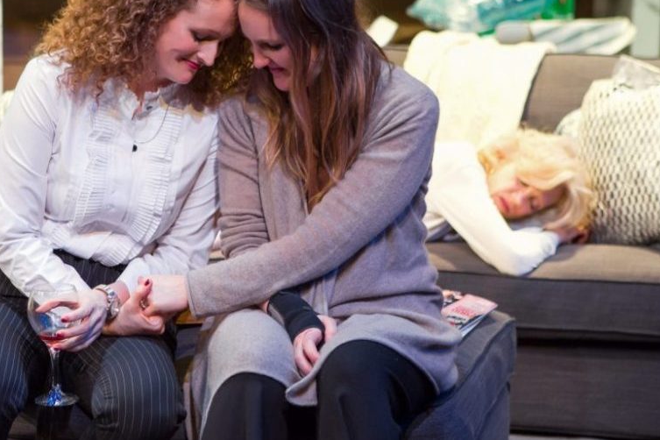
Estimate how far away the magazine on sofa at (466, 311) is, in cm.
261.5
